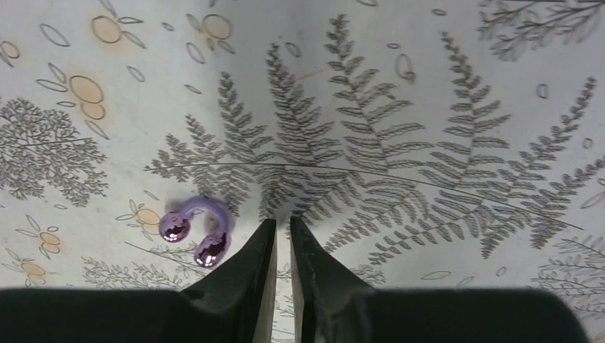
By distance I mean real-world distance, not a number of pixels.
Query: What distance is there between the point at (285, 280) and the point at (427, 19)?
Result: 13 cm
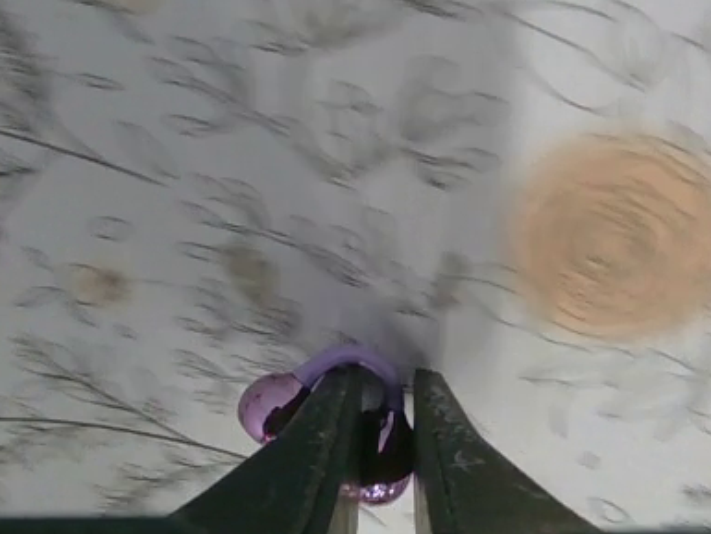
Query: What distance is there between the point at (410, 76) and the point at (503, 261)?
Result: 4 cm
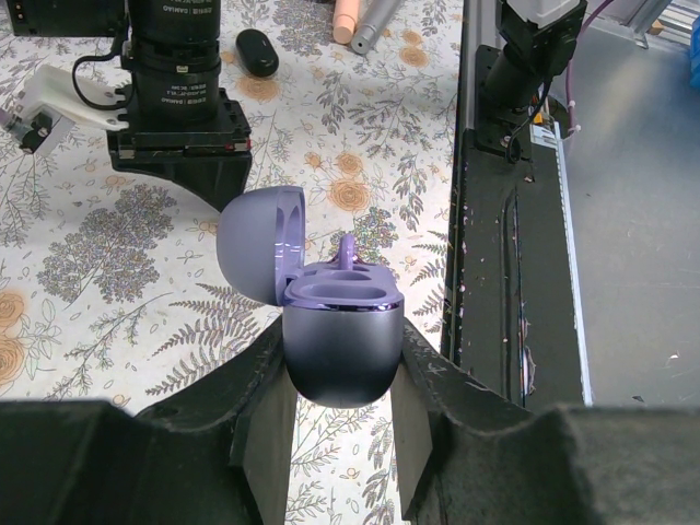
Query: What distance is there between the point at (643, 62) and the point at (665, 333)?
Result: 49 cm
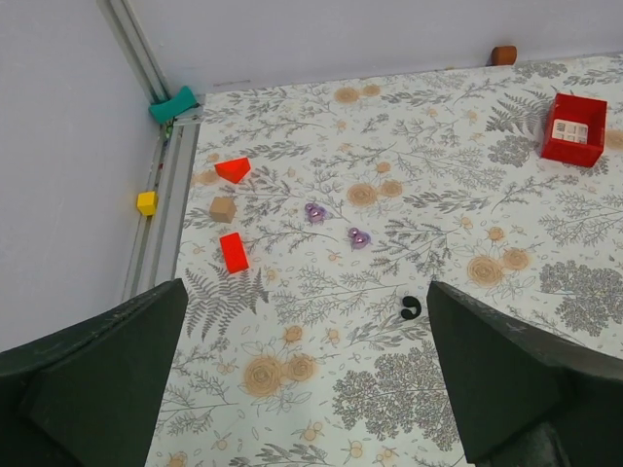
Query: What distance is there between the point at (366, 346) and the point at (541, 165)?
Result: 35 cm
